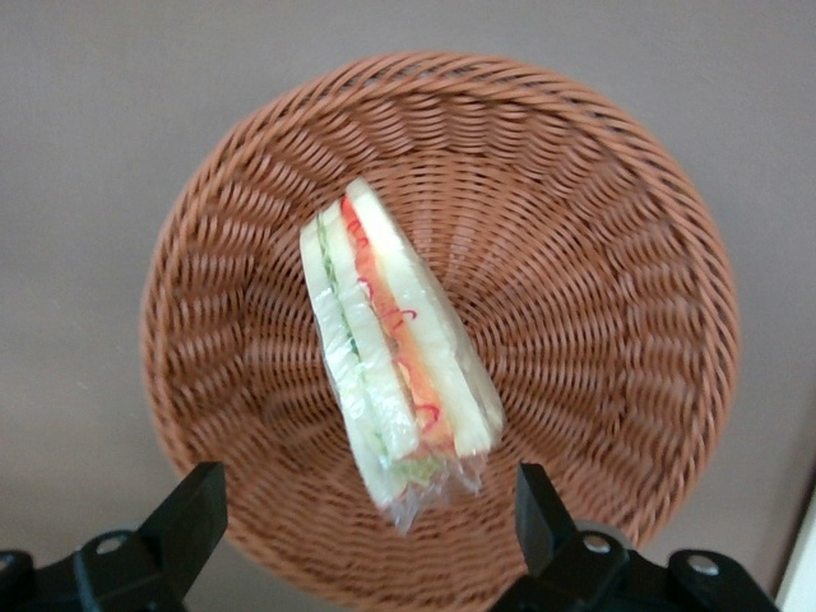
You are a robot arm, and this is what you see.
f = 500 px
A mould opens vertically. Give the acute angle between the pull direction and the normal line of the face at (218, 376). 60 deg.
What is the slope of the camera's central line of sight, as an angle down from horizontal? 79 deg.
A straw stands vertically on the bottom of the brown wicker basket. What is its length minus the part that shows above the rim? 2 in.
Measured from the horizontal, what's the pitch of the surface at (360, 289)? 44 deg.
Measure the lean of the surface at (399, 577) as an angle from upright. 32 deg.
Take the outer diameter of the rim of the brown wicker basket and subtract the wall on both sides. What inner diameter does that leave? 11 in.
